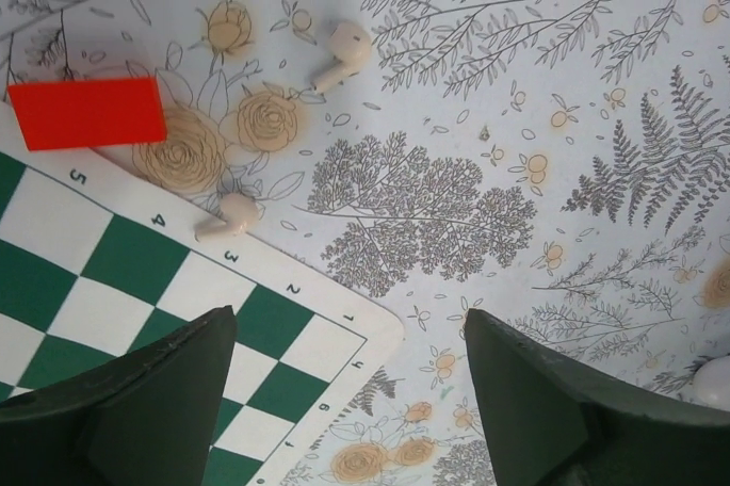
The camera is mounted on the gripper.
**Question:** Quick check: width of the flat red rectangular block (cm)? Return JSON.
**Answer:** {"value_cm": 2.5}

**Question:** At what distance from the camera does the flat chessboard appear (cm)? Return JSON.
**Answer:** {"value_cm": 21.2}

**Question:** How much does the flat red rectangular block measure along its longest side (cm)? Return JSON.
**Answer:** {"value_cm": 5.2}

